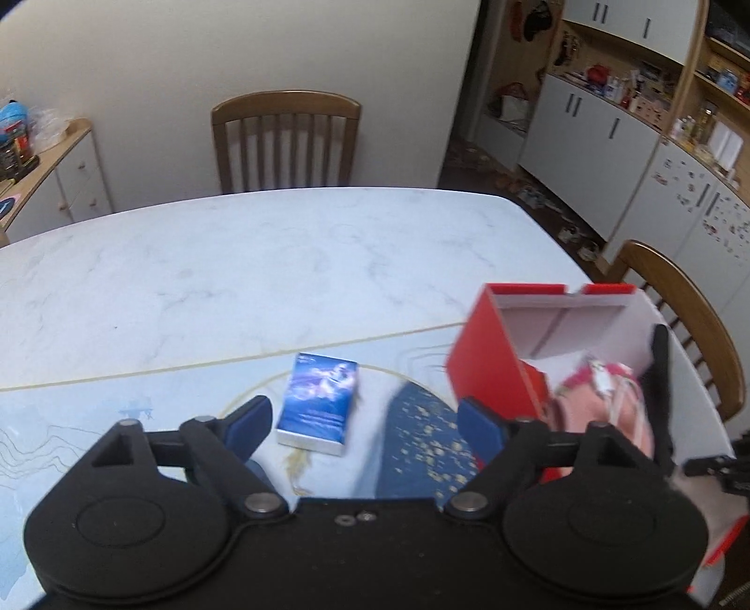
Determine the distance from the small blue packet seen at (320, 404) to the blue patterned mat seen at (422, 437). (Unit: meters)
0.090
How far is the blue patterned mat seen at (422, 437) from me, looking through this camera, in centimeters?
27.5
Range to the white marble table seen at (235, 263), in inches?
15.0
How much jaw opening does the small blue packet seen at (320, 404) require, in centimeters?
5.2
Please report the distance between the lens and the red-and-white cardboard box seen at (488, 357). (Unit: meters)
0.239
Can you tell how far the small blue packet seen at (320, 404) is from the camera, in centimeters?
25.3
